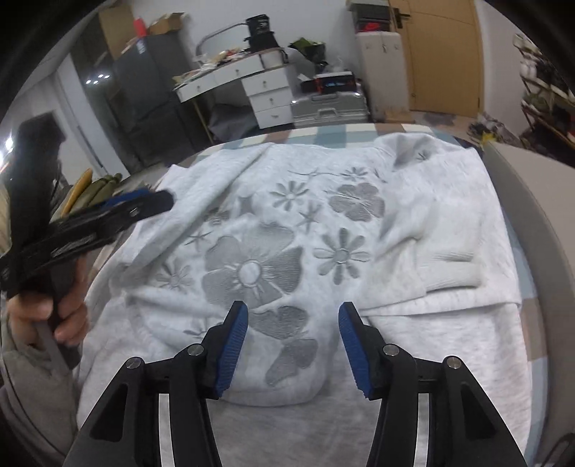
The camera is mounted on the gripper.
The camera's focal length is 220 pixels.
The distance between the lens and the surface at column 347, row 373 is 12.4 cm.
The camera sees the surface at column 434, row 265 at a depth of 14.8 cm.
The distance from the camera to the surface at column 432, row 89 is 123.6 cm.
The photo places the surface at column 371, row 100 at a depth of 113.9 cm.
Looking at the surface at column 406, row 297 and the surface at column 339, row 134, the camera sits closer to the surface at column 406, row 297.
